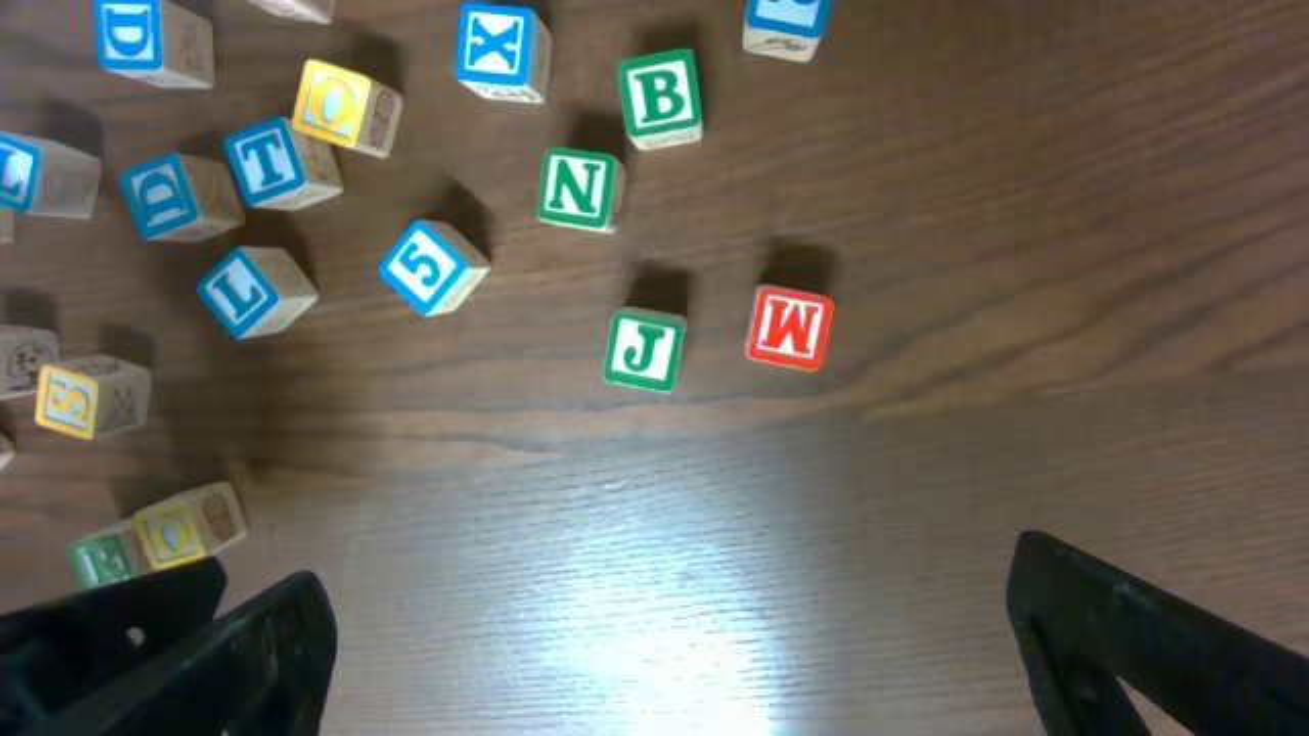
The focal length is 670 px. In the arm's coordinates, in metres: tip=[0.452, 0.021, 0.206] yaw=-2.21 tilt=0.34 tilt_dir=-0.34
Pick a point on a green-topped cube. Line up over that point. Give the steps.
Green-topped cube: at (583, 176)
Spot straight below the gripper: (697, 394)
Error right in the image ≈ -0.046 m
Error up in the image ≈ 0.092 m
Image right, in the arm's axes = (cos(yaw), sin(yaw)) = (cos(-2.21), sin(-2.21)) = (-0.597, -0.803)
Image up, in the arm's axes = (-sin(yaw), cos(yaw)) = (0.803, -0.597)
Move = error right · image right + error up · image up = -0.046 · (-0.597, -0.803) + 0.092 · (0.803, -0.597) = (0.101, -0.018) m
Target = tip + move = (0.452, 0.021) + (0.101, -0.018) = (0.553, 0.003) m
Distance to move = √(0.101² + (-0.018)²) = 0.103 m
Already lined up (within 0.02 m)? 0.103 ≥ 0.02, so no
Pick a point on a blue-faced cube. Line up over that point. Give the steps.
Blue-faced cube: at (502, 54)
Spot straight below the gripper: (697, 394)
Error right in the image ≈ -0.078 m
Error up in the image ≈ 0.140 m
Image right, in the arm's axes = (cos(yaw), sin(yaw)) = (cos(-2.21), sin(-2.21)) = (-0.597, -0.803)
Image up, in the arm's axes = (-sin(yaw), cos(yaw)) = (0.803, -0.597)
Move = error right · image right + error up · image up = -0.078 · (-0.597, -0.803) + 0.140 · (0.803, -0.597) = (0.159, -0.021) m
Target = tip + move = (0.452, 0.021) + (0.159, -0.021) = (0.611, 0.000) m
Distance to move = √(0.159² + (-0.021)²) = 0.160 m
Already lined up (within 0.02 m)? 0.160 ≥ 0.02, so no
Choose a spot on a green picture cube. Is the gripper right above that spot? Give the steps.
Green picture cube: at (657, 78)
Spot straight below the gripper: (697, 394)
Error right in the image ≈ -0.016 m
Error up in the image ≈ 0.129 m
Image right, in the arm's axes = (cos(yaw), sin(yaw)) = (cos(-2.21), sin(-2.21)) = (-0.597, -0.803)
Image up, in the arm's axes = (-sin(yaw), cos(yaw)) = (0.803, -0.597)
Move = error right · image right + error up · image up = -0.016 · (-0.597, -0.803) + 0.129 · (0.803, -0.597) = (0.113, -0.064) m
Target = tip + move = (0.452, 0.021) + (0.113, -0.064) = (0.565, -0.043) m
Distance to move = √(0.113² + (-0.064)²) = 0.130 m
Lined up (within 0.02 m)? 0.130 ≥ 0.02, so no
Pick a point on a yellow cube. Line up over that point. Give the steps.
Yellow cube: at (348, 105)
Spot straight below the gripper: (697, 394)
Error right in the image ≈ -0.144 m
Error up in the image ≈ 0.122 m
Image right, in the arm's axes = (cos(yaw), sin(yaw)) = (cos(-2.21), sin(-2.21)) = (-0.597, -0.803)
Image up, in the arm's axes = (-sin(yaw), cos(yaw)) = (0.803, -0.597)
Move = error right · image right + error up · image up = -0.144 · (-0.597, -0.803) + 0.122 · (0.803, -0.597) = (0.184, 0.043) m
Target = tip + move = (0.452, 0.021) + (0.184, 0.043) = (0.636, 0.064) m
Distance to move = √(0.184² + 0.043²) = 0.189 m
Already lined up (within 0.02 m)? 0.189 ≥ 0.02, so no
